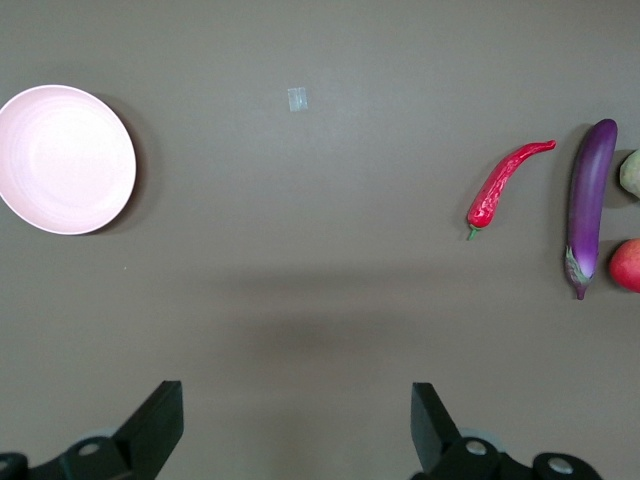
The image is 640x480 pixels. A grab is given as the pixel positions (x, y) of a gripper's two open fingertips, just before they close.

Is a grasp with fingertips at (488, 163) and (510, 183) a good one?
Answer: Yes

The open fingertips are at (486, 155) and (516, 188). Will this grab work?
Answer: Yes

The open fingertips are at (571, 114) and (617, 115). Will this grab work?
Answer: No

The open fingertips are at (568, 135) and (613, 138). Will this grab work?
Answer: No

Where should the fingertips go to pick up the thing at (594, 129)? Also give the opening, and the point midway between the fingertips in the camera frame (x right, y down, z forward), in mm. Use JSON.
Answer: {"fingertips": [[554, 186], [607, 202]], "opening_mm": 80, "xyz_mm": [360, -69, 537]}

